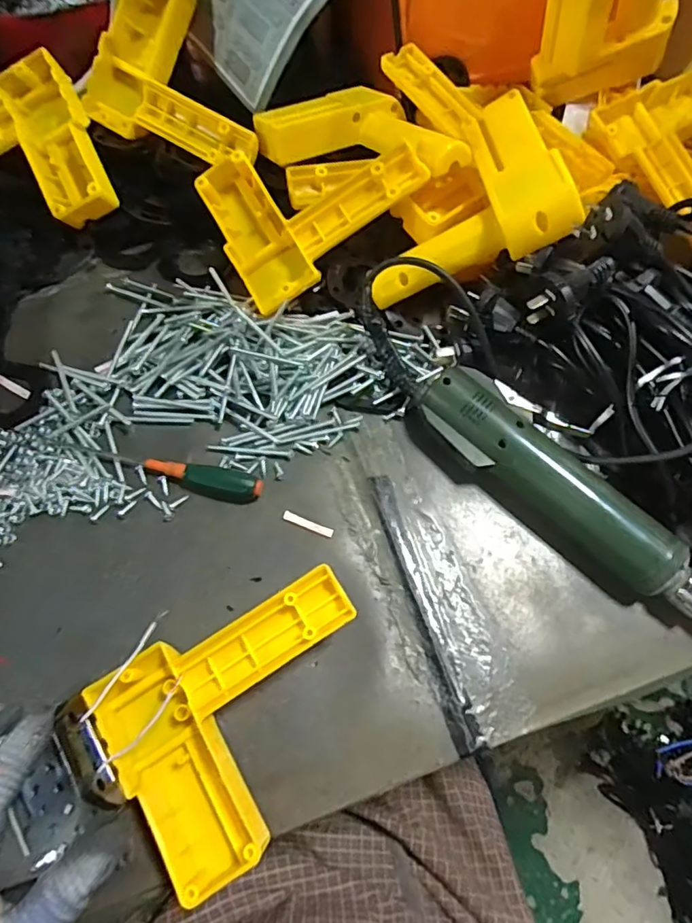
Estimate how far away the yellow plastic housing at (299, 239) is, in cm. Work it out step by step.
Edges: (234, 268), (412, 150)
True size ≈ 15.3 cm
Size in the image = √((412 - 234)² + (268 - 150)²) = 214 px
Focal length ≈ 540 px
Depth = focal length × true size / size in the image = 540 × 15.3 / 214 = 38.6 cm
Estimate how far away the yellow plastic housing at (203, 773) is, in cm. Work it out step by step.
Edges: (101, 742), (355, 607)
True size ≈ 15.4 cm
Size in the image = √((355 - 101)² + (742 - 607)²) = 288 px
Depth = focal length × true size / size in the image = 540 × 15.4 / 288 = 28.9 cm
